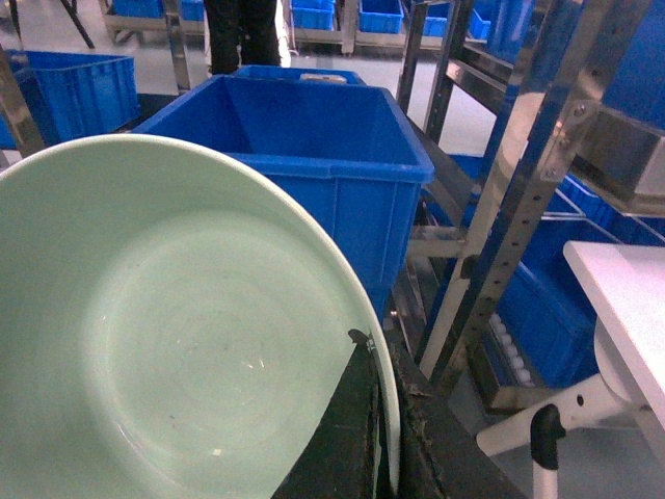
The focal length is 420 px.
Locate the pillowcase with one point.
No pillowcase in view, so I can't say.

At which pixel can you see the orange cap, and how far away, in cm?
I'd need a view that shows the orange cap, and this one doesn't.

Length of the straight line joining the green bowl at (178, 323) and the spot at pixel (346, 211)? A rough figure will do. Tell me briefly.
The green bowl at (178, 323) and the spot at pixel (346, 211) are 37 cm apart.

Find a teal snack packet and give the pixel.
I can't see the teal snack packet here.

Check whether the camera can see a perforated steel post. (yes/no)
yes

